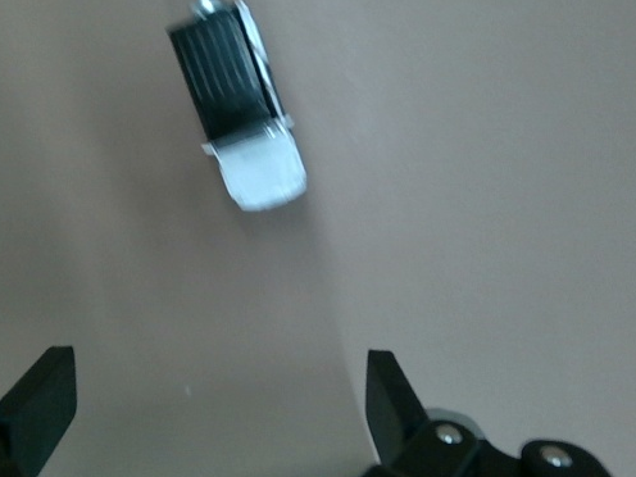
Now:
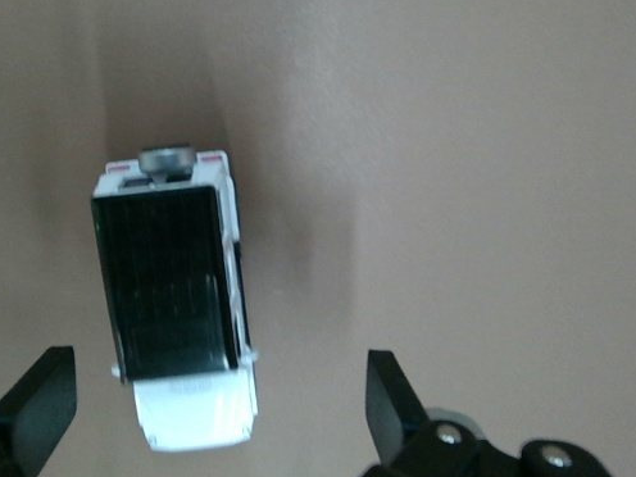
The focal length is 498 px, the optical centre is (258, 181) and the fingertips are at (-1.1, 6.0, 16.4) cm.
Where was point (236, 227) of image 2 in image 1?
[261, 45]
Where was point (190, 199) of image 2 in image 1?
[223, 19]
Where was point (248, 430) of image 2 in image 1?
[301, 180]
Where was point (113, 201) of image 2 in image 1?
[179, 32]
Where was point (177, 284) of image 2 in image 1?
[229, 74]
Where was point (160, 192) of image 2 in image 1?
[205, 18]
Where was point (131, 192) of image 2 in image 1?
[188, 22]
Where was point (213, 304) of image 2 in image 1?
[254, 82]
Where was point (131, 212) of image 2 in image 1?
[191, 35]
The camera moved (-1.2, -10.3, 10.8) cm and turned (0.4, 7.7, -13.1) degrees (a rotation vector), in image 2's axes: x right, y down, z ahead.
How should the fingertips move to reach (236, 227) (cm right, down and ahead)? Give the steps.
In image 1: (261, 45)
Lens distortion: small
Corrected for the turn = (261, 45) rotated by (-0.4, -7.7, 13.1) degrees = (225, 45)
Shift in y = 45 − 227 = -182 px
Pixels from centre = 45 − 181 = -136 px
Depth = (focal length × move down − pixels from centre × move ahead) ÷ shift = (498 × (-10.3) − (-136) × 10.8) ÷ (-182) = (-5129.4 − (-1468.8)) ÷ (-182) = -3660.6 ÷ (-182) = 20.1 cm
Right of the camera = (x − centre x) × depth ÷ focal length = (236 − 258) × 20.1 ÷ 498 = -0.9 cm
Down from the camera = (y − centre y) × depth ÷ focal length = (227 − 181) × 20.1 ÷ 498 = 1.9 cm
From the fingertips = (right, down, depth) − fingertips = (-0.9, 1.9, 20.1) − (-1.1, 6.0, 16.4) = (0.2, -4.1, 3.7) cm
Between the fingers? no
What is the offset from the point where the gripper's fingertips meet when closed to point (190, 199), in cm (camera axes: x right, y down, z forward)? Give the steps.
In image 1: (223, 19)
Lens distortion: small
Corrected for the turn = (223, 19) rotated by (-0.4, -7.7, 13.1) degrees = (194, 9)
Shift in y = 9 − 199 = -190 px
Pixels from centre = 9 − 181 = -172 px
Depth = (focal length × move down − pixels from centre × move ahead) ÷ shift = (498 × (-10.3) − (-172) × 10.8) ÷ (-190) = (-5129.4 − (-1857.6)) ÷ (-190) = -3271.8 ÷ (-190) = 17.2 cm
Right of the camera = (x − centre x) × depth ÷ focal length = (190 − 258) × 17.2 ÷ 498 = -2.3 cm
Down from the camera = (y − centre y) × depth ÷ focal length = (199 − 181) × 17.2 ÷ 498 = 0.6 cm
From the fingertips = (right, down, depth) − fingertips = (-2.3, 0.6, 17.2) − (-1.1, 6.0, 16.4) = (-1.2, -5.4, 0.8) cm
Between the fingers? no
